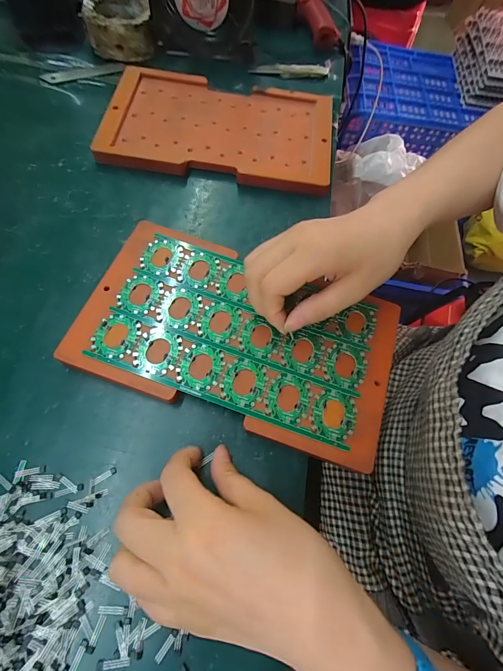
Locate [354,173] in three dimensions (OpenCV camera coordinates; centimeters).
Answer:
(23.1, -36.2, 73.8)

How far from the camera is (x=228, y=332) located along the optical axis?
257mm

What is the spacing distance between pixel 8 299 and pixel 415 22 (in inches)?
58.68

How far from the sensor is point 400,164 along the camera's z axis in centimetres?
73.6

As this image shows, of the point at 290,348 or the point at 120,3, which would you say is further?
the point at 120,3

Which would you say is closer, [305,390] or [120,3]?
[305,390]

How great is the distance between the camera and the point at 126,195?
0.322 m

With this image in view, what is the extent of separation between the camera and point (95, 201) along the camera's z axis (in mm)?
315

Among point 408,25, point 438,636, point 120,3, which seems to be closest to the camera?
point 438,636

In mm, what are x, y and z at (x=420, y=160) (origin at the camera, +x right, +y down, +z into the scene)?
(402, -415, 780)

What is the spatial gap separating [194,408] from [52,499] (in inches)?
4.19

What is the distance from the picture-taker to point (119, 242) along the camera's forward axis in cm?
30.1

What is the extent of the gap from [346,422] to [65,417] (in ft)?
0.661

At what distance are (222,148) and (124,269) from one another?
17.4 centimetres

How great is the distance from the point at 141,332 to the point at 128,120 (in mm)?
248

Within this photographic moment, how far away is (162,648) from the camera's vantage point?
0.189 meters

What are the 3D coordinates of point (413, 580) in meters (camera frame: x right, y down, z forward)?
(0.134, 0.203, 0.272)

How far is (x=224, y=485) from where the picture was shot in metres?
0.206

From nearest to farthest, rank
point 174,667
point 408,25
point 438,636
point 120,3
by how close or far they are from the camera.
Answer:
1. point 174,667
2. point 438,636
3. point 120,3
4. point 408,25

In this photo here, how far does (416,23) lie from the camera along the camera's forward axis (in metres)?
1.089

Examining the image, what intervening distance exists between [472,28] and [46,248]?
1.412 meters

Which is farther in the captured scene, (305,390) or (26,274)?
(26,274)

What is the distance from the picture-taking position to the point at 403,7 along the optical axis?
1.072 meters
